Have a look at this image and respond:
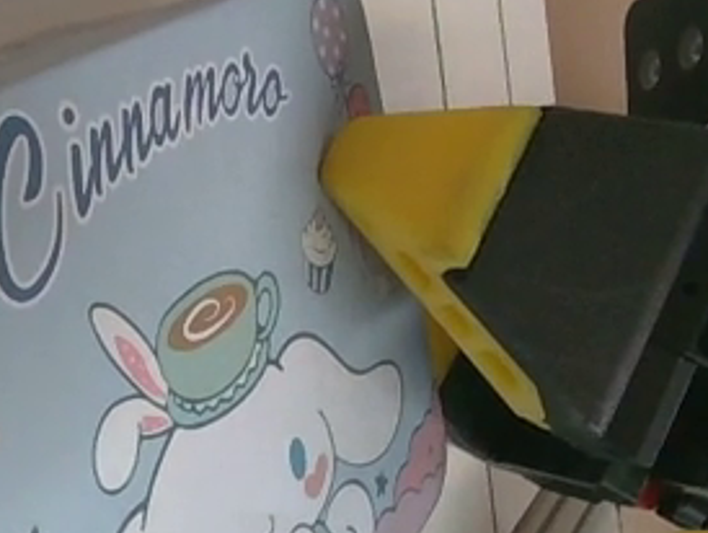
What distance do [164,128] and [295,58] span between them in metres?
0.045

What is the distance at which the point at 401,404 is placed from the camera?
22.8 centimetres

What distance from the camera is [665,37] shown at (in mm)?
256

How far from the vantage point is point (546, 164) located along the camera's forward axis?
0.185 metres

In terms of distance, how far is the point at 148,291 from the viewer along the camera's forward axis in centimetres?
14.9

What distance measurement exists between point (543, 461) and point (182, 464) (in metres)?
0.104

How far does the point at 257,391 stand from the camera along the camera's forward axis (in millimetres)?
175

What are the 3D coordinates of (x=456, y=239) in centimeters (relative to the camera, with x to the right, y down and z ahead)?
(1.7, -0.5, 18.1)

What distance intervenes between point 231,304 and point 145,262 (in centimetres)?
2.3

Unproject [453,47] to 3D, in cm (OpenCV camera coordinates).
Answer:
(4.6, -10.3, 49.2)

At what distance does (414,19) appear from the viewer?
449 millimetres

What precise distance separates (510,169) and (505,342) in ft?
0.099

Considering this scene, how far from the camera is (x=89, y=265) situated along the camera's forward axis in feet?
0.451

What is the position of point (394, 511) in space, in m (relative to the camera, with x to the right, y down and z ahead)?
(0.008, 0.051, 0.224)

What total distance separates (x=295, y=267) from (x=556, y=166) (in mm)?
49

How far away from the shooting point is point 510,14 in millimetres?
575

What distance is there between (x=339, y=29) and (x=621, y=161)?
0.200 ft

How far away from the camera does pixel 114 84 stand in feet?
0.470
